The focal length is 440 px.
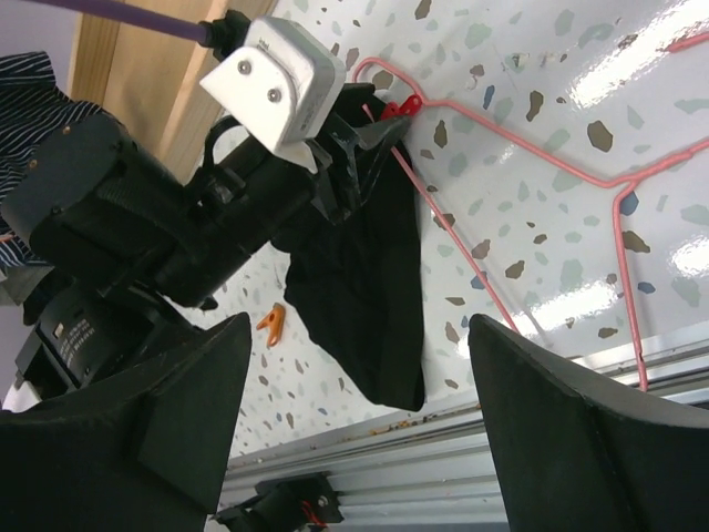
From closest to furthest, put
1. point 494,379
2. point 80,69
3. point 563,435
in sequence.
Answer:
point 563,435, point 494,379, point 80,69

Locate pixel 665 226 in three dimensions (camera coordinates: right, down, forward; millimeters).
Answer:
(187, -28, 267)

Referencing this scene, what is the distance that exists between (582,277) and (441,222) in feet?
0.37

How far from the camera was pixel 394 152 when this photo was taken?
360 millimetres

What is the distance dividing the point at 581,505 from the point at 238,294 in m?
0.56

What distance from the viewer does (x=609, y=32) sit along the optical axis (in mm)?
256

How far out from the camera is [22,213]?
0.617ft

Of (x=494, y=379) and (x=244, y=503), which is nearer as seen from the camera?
(x=494, y=379)

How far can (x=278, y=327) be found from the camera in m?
0.54

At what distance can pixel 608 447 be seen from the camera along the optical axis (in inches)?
2.53

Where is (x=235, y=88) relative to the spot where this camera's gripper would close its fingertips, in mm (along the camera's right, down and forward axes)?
(-55, -99, 41)

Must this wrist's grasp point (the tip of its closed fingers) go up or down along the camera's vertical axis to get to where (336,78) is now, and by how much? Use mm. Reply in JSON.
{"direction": "up", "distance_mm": 105}

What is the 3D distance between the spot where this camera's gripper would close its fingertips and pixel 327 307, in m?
0.29

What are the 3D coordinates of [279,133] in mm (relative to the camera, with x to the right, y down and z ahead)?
(-37, -61, 191)

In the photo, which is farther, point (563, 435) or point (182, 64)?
point (182, 64)

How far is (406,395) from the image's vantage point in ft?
1.35

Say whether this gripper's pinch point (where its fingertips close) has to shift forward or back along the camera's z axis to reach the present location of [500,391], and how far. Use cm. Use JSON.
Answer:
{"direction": "back", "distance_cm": 3.5}

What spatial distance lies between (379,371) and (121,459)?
1.199 ft

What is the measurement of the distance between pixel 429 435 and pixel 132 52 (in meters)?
0.61

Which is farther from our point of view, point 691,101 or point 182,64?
point 182,64

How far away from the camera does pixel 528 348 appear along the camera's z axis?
4.30 inches

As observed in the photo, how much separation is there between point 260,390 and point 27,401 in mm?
406

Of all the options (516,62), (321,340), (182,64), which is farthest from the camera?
(182,64)

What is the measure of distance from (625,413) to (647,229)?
0.26 metres

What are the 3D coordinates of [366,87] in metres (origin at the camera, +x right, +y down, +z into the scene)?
(0.002, -0.140, 0.329)

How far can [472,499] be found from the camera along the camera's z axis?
429mm

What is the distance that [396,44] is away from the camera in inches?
13.56
